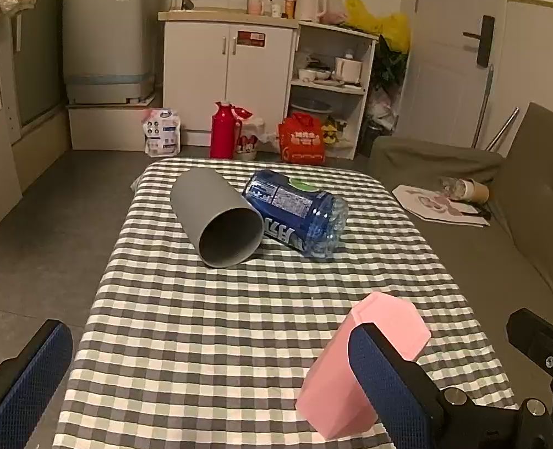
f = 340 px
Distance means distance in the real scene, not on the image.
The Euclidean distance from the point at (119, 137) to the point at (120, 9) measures 72.9 cm.
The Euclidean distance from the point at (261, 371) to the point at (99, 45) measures 180.4 cm.
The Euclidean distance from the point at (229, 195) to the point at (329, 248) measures 12.3 cm.
